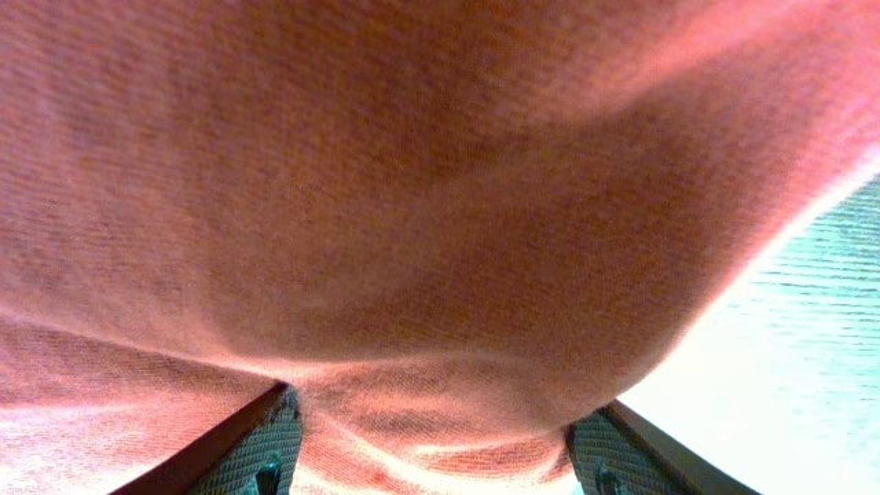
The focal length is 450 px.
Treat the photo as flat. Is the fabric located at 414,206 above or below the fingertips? Above
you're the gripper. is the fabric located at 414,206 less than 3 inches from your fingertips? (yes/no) Yes
